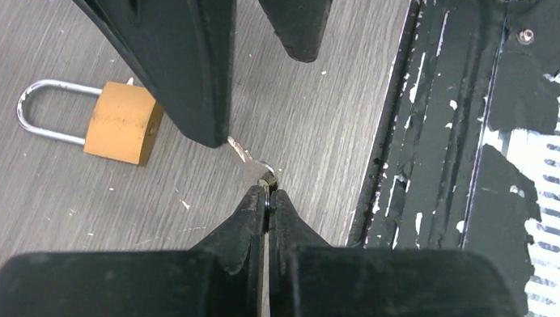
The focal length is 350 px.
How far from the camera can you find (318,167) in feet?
0.814

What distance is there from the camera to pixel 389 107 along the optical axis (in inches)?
10.04

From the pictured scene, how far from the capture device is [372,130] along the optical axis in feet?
0.826

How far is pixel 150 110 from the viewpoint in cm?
24.6

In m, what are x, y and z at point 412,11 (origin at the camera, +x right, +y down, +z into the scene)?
(0.103, -0.114, 0.271)

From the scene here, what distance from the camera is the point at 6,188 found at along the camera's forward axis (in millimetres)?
257

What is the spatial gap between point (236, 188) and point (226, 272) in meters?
0.206

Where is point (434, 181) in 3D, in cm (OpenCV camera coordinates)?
(10.6, 1.6, 24.1)

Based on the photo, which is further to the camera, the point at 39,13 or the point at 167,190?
the point at 39,13

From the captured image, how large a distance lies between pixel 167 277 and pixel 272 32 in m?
0.264

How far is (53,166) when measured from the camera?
25.9 centimetres

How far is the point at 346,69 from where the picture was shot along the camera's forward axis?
263 millimetres

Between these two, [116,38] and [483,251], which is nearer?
[116,38]

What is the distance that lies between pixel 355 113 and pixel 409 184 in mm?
62

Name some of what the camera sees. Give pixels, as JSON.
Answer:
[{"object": "thin key", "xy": [250, 163]}]

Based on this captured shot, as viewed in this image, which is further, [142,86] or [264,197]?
[142,86]

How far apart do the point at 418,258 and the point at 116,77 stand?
0.942 ft

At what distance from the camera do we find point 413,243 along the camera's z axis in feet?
0.766
